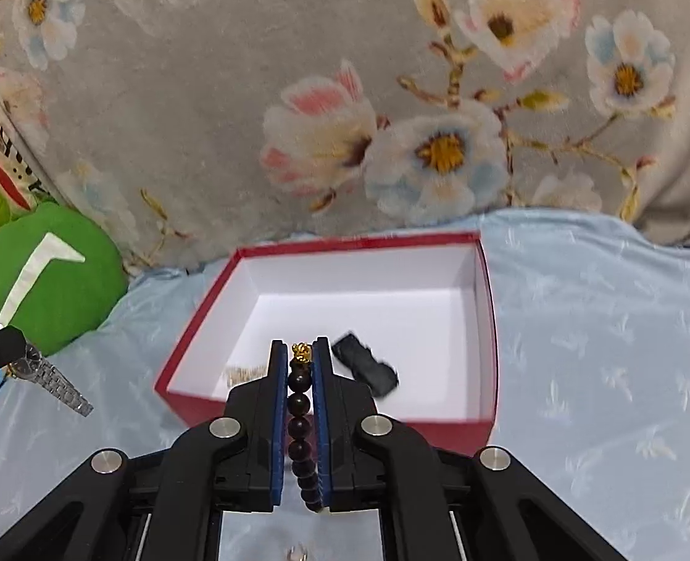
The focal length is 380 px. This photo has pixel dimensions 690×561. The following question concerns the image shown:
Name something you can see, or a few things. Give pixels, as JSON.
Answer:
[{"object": "dark bead bracelet", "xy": [301, 424]}]

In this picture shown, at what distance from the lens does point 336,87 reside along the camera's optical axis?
0.439 meters

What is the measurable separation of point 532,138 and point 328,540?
1.787 feet

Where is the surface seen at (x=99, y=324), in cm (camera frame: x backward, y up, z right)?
(-64.1, -9.4, -47.9)

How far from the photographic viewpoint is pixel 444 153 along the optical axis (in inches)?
19.78

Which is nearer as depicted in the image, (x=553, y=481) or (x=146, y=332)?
(x=553, y=481)

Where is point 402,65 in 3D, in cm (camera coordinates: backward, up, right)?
(-41.5, 26.2, 7.8)

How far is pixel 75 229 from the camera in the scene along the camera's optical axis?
621mm

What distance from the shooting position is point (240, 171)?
54.3 cm

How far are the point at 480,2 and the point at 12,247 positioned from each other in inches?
34.61

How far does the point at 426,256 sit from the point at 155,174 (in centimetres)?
43.8

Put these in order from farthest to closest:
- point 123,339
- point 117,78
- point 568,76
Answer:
point 123,339 → point 117,78 → point 568,76

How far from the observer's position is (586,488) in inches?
10.33

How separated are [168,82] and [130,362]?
424 mm

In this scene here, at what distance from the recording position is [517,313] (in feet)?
1.511

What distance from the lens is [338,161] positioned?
0.523m

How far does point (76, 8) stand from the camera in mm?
335

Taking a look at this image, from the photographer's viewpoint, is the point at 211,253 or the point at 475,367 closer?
the point at 475,367
